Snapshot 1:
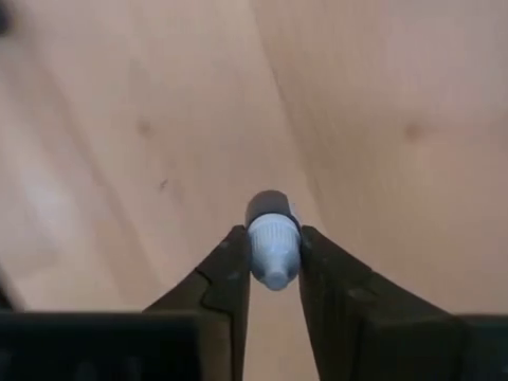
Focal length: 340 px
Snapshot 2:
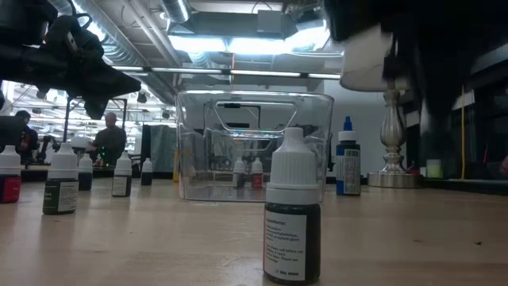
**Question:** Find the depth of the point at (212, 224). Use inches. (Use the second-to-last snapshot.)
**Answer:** 7.0

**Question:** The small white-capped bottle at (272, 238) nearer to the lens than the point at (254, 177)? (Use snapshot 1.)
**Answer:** yes

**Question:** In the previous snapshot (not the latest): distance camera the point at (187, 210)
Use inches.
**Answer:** 7.0

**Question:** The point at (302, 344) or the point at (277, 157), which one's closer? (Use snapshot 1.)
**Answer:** point at (277, 157)

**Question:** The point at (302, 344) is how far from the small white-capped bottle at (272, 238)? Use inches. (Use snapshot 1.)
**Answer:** 5.1

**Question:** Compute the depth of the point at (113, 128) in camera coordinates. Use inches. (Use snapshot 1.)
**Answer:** 6.5

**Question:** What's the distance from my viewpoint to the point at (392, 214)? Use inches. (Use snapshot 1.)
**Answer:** 6.6

